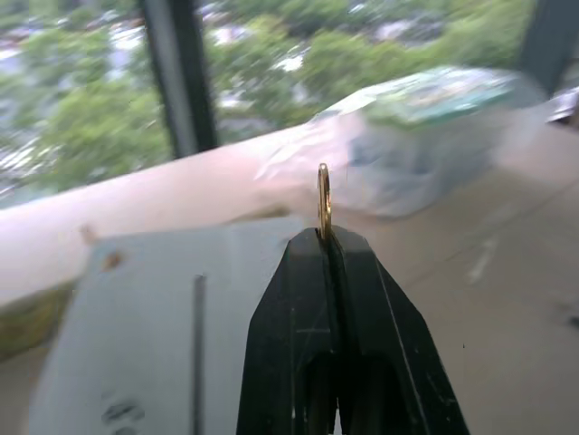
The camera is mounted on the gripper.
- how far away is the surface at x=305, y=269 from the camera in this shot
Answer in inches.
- 3 in
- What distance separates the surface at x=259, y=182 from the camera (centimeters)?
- 45 cm
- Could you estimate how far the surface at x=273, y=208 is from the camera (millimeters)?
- 404 mm
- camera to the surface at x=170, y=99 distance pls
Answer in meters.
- 0.84 m
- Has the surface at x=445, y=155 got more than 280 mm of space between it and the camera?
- yes
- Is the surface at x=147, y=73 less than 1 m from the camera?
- yes
